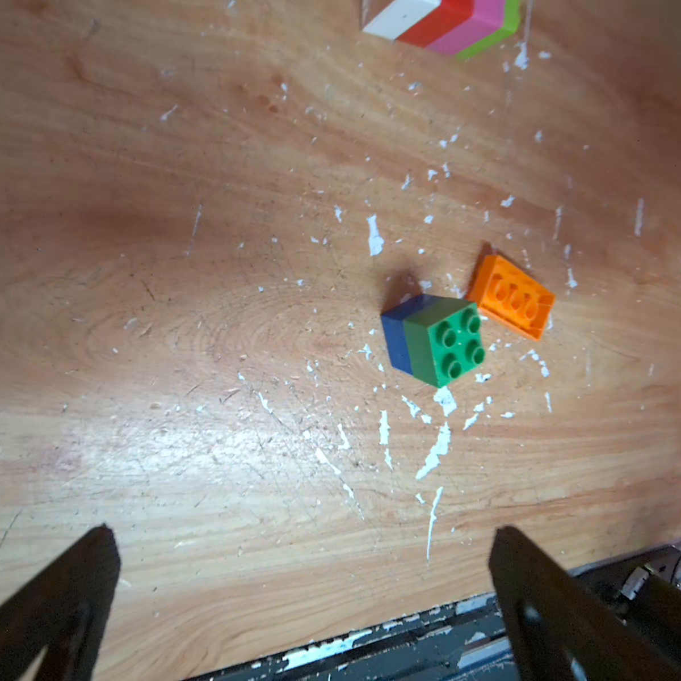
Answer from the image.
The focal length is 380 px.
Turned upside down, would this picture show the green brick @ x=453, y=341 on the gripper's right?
no
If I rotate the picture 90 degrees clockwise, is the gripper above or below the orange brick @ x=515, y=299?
above
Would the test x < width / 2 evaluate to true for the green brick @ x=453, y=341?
no
